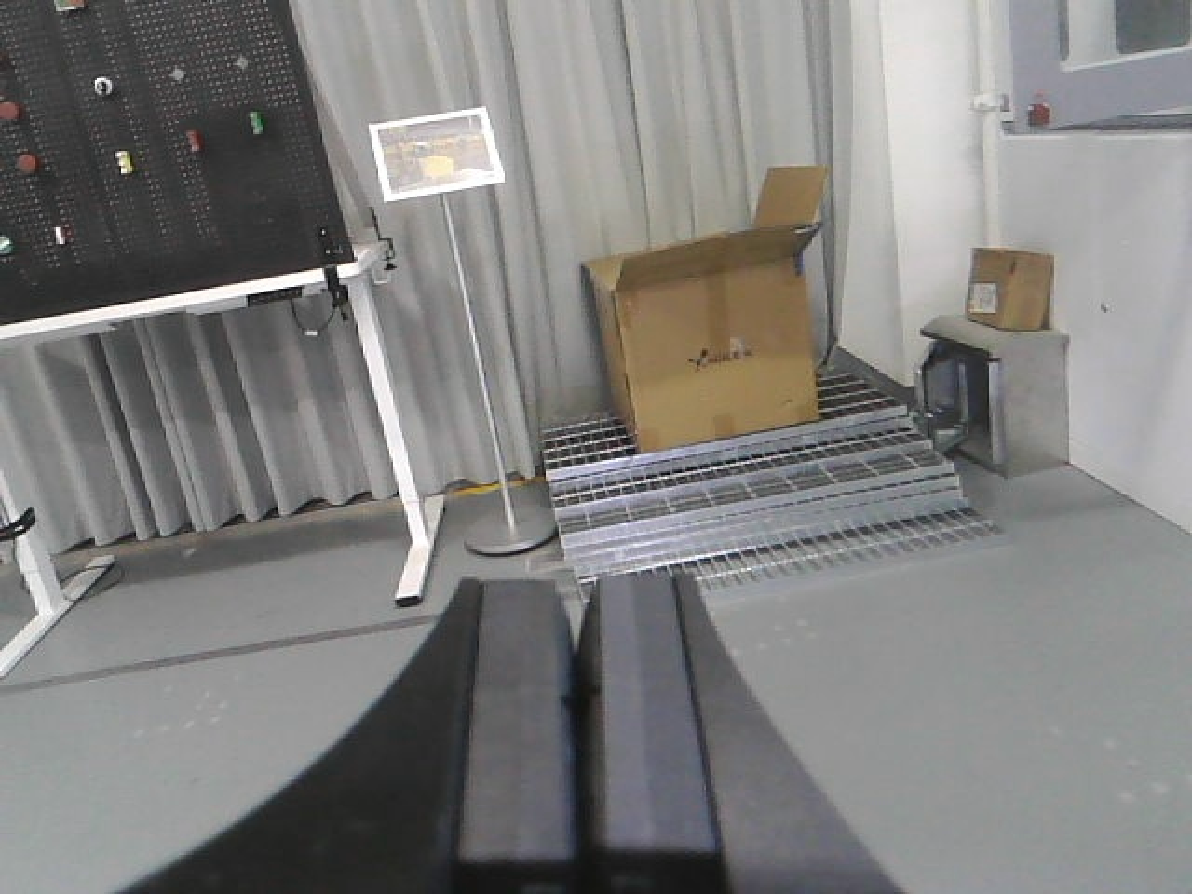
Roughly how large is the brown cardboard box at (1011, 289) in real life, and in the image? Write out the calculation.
True size ≈ 21.6 cm
Endpoints: (968, 285), (1050, 294)
Size in pixels = √((1050 − 968)² + (294 − 285)²) = 82 px
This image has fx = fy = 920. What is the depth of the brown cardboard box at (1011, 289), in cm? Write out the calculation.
Distance from the camera = focal length × true size / size in pixels = 920 × 21.6 / 82 = 242.3 cm
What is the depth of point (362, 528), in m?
2.823
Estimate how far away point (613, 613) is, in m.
0.104
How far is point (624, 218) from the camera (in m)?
2.904
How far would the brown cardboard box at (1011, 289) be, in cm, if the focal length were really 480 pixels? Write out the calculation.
Distance from the camera = focal length × true size / size in pixels = 480 × 21.6 / 82 = 126.4 cm
